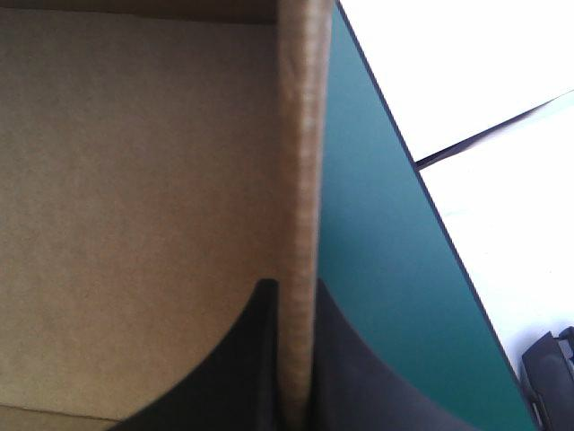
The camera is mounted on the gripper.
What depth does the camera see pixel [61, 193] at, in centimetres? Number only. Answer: 16.9
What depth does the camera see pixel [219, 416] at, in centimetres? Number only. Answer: 6.2
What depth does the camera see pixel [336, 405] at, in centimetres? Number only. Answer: 6.5
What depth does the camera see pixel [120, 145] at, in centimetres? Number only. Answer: 16.2
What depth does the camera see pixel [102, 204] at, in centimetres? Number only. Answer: 16.8
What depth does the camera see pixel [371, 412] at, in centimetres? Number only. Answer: 6.4
